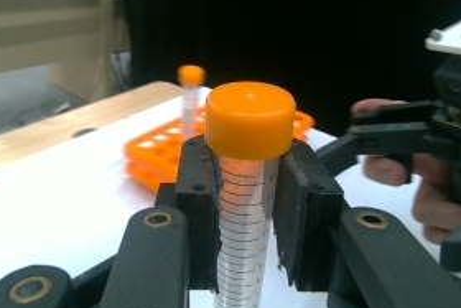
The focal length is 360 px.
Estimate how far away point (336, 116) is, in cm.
110.9
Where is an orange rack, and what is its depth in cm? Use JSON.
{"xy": [153, 149], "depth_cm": 37.4}
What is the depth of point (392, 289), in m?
0.054
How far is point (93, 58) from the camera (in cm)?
182.4
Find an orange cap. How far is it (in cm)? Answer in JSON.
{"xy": [251, 106], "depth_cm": 8.9}
